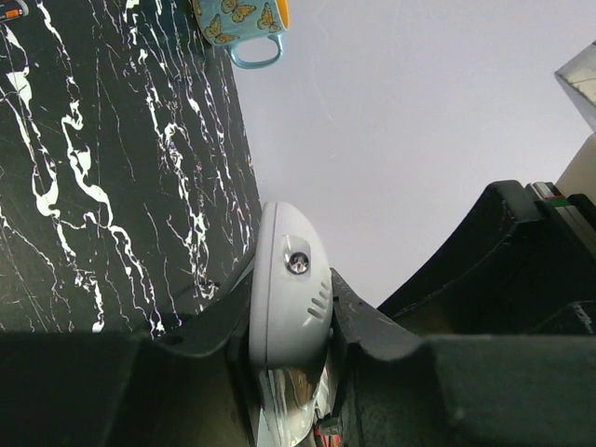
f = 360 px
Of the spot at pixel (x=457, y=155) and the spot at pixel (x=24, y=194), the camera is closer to the spot at pixel (x=24, y=194).
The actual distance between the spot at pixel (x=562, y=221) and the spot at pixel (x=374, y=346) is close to 9 cm.
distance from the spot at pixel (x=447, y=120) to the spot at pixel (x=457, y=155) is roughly 7 cm
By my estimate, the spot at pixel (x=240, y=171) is 60 cm from the camera.
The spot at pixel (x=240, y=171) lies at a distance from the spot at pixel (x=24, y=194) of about 39 cm.
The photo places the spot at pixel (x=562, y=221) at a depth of 11 cm.
